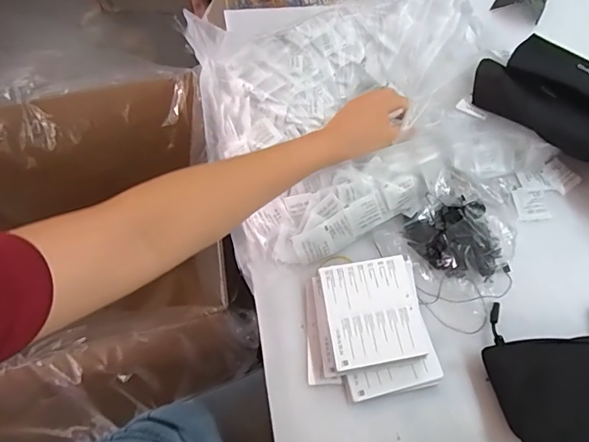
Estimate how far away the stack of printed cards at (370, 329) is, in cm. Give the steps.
Endpoints: (372, 259), (372, 399)
Actual span ≈ 14.1 cm
Apparent span = 399 − 259 = 140 px
Focal length ≈ 450 px
Depth = focal length × actual span ÷ apparent span = 450 × 14.1 ÷ 140 = 45.3 cm
